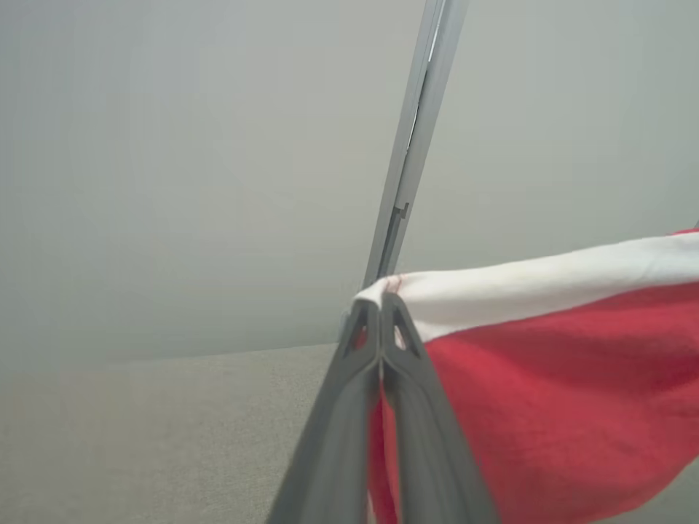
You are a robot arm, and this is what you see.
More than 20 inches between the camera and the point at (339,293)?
yes
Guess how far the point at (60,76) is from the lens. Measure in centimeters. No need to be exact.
48 centimeters
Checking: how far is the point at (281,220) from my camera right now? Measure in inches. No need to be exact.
26 inches
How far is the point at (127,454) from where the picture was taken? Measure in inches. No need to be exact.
12 inches
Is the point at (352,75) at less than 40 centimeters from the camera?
no
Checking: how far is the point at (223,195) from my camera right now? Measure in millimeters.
606 millimeters
